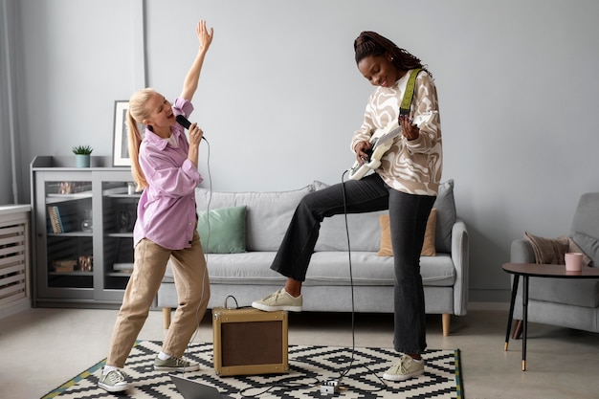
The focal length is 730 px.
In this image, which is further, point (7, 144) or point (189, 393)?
point (7, 144)

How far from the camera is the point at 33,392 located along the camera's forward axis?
335 centimetres

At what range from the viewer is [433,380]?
3.44 m

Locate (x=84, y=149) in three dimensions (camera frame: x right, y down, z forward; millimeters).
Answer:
(-1585, -367, 5391)

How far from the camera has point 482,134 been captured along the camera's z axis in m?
5.06

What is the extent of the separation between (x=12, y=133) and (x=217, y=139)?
62.1 inches

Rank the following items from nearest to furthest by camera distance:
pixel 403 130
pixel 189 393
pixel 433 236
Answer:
pixel 189 393 → pixel 403 130 → pixel 433 236

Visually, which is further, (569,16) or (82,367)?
(569,16)

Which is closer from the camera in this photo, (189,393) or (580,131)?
(189,393)

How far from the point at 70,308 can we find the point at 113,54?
1928 mm

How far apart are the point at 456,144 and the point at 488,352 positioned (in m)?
1.66

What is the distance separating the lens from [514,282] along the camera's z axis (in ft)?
13.0

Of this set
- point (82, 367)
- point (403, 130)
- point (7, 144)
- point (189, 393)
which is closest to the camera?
point (189, 393)

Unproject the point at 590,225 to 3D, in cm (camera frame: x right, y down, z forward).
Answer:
(180, 16, 452)

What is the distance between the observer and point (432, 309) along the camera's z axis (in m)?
4.36

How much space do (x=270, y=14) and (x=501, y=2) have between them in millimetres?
1621

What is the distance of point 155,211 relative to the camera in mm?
3391

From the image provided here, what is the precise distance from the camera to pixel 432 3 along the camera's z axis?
200 inches

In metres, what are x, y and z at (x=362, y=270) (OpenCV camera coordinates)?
(0.38, 0.43, 4.40)

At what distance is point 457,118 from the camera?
5.08 meters

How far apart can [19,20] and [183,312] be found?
3274 millimetres

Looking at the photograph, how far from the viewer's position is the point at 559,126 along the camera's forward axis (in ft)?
16.3

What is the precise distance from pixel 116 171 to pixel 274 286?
152 cm
